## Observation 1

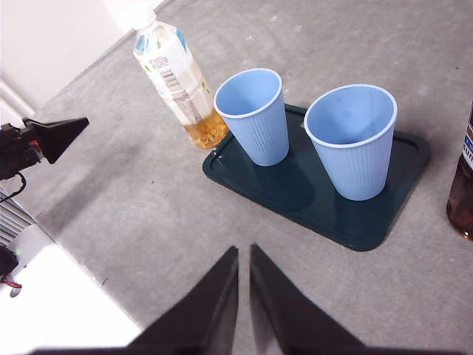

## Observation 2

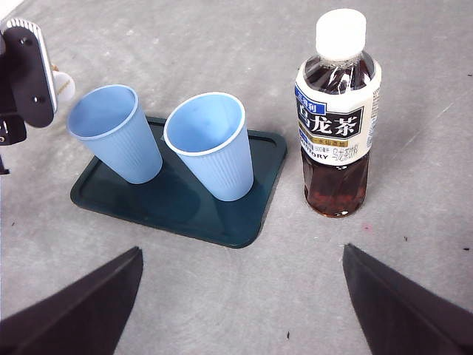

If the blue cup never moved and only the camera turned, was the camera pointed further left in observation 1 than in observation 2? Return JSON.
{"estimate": "yes"}
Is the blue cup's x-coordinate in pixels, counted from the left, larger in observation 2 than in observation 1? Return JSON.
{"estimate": "no"}
